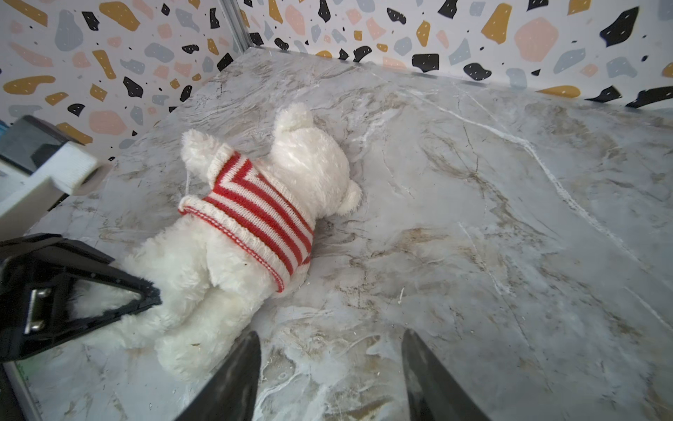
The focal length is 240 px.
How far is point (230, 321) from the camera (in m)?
0.221
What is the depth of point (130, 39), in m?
0.509
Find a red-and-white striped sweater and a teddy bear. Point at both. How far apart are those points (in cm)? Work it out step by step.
Red-and-white striped sweater: at (251, 208), depth ≈ 21.9 cm
Teddy bear: at (230, 258), depth ≈ 20.9 cm
Gap in the image plane ≈ 4.4 cm
Depth gap = 21.9 − 20.9 = 1.0 cm
Total distance = √(gap in the image plane² + depth gap²) = √(4.4² + 1.0²) = 4.5 cm
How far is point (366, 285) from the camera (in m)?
0.281
